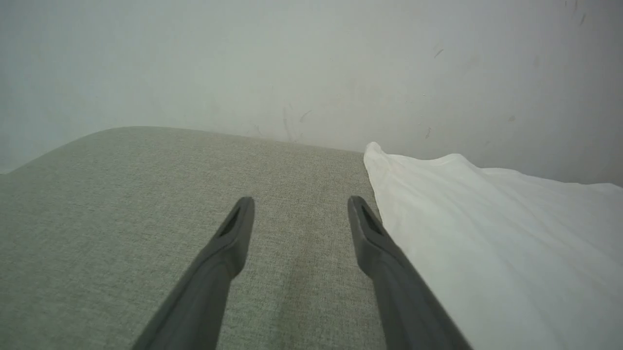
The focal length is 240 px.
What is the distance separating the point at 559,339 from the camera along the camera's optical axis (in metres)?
0.117

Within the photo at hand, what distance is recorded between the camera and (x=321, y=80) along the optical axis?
410 mm

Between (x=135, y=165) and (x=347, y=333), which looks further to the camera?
(x=135, y=165)

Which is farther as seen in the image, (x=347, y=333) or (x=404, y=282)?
(x=347, y=333)

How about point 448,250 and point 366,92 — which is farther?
point 366,92

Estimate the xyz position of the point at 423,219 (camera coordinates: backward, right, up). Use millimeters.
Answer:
(-193, 92, -41)

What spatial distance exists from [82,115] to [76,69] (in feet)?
0.373

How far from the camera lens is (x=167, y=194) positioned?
0.209m

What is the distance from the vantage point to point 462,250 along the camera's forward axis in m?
0.167

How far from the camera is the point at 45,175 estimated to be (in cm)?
22.9

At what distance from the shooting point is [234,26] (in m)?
0.386

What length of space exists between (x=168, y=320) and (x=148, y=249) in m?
0.128

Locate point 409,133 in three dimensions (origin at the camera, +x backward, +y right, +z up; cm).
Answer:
(-43.3, 18.1, 6.3)

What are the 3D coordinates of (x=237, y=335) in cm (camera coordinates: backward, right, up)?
(-11.7, -3.5, -8.3)

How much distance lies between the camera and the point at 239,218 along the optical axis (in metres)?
0.089

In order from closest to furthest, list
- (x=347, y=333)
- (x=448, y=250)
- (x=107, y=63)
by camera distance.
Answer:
(x=347, y=333), (x=448, y=250), (x=107, y=63)

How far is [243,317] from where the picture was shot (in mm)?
125

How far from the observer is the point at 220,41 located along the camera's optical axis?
15.86 inches

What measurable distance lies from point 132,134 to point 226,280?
35.5 cm

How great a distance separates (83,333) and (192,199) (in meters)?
0.109

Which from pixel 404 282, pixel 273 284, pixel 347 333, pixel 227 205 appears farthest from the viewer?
pixel 227 205

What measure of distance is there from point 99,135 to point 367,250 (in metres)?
0.414

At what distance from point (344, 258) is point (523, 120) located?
0.428 metres
